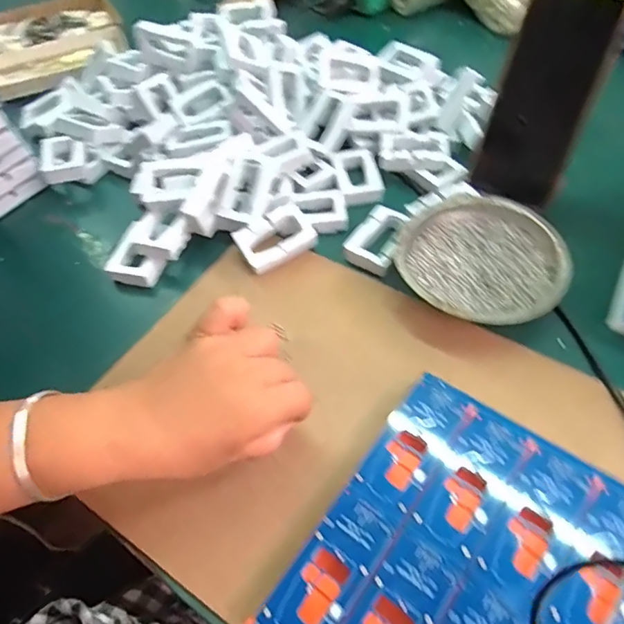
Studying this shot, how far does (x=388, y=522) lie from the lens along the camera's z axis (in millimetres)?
298

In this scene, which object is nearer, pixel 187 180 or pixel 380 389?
pixel 380 389

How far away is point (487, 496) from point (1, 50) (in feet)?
2.673

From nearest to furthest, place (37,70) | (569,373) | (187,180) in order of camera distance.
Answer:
(569,373) < (187,180) < (37,70)

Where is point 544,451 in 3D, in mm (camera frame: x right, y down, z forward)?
(145, 87, 316)

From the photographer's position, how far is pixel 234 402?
283mm

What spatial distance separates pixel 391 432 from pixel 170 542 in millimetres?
155

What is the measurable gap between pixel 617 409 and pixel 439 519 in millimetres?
157

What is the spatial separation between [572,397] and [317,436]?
0.606 feet

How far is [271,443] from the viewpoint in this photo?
315mm

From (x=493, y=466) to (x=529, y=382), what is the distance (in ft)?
0.283

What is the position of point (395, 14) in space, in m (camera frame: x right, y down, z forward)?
(0.116, -0.415, 0.704)

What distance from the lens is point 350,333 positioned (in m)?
0.401

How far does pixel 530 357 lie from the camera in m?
0.381

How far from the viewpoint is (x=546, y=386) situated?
367 mm

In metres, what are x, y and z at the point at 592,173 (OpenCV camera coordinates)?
(0.266, -0.131, 0.479)

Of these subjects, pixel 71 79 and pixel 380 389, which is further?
pixel 71 79

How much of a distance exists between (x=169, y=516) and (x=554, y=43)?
17.48 inches

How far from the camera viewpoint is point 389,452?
32.2 cm

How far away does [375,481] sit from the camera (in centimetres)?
31.3

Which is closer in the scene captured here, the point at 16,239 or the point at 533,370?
the point at 533,370

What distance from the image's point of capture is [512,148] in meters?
0.440

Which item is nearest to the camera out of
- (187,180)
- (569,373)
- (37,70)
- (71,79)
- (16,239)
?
(569,373)
